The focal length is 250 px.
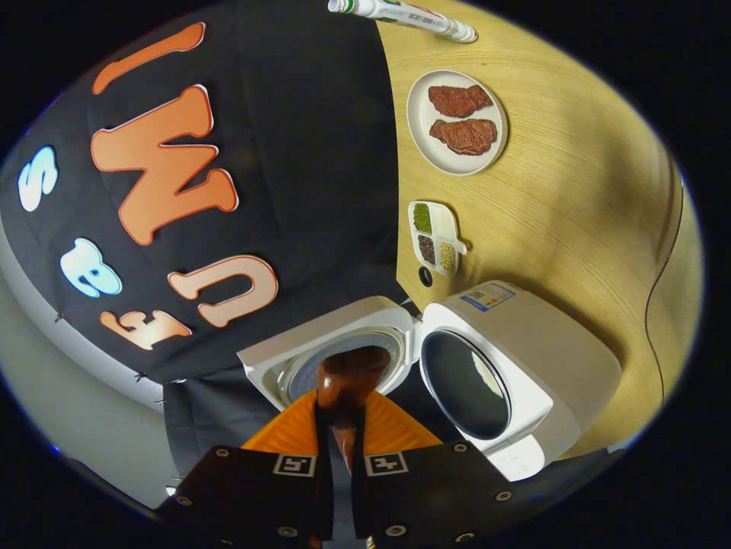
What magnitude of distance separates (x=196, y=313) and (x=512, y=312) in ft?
2.84

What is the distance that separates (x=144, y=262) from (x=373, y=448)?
75.0 centimetres

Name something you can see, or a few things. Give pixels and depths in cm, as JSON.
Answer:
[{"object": "little divided white dish", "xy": [435, 238], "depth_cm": 53.4}, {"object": "small round cream plate", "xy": [457, 122], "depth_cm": 29.6}, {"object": "spoon", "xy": [347, 381], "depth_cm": 8.8}]

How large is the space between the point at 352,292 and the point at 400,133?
2.129ft

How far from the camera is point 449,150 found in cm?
35.2

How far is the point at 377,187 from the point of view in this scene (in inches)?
25.46

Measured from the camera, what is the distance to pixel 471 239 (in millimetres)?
441

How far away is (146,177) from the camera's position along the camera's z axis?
0.34m

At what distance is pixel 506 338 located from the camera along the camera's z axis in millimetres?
217

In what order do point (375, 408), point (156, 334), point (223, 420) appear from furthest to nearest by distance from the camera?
1. point (223, 420)
2. point (156, 334)
3. point (375, 408)

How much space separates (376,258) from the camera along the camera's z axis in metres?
0.85

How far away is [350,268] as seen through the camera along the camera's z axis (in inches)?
32.78

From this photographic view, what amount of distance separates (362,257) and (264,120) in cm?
56.2

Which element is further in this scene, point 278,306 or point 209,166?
point 278,306

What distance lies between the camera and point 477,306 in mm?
273

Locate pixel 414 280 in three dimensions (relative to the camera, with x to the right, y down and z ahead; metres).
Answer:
(0.156, 0.020, 0.761)

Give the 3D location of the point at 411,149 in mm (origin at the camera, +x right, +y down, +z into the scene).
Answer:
(111, -316, 477)

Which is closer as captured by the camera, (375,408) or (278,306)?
(375,408)
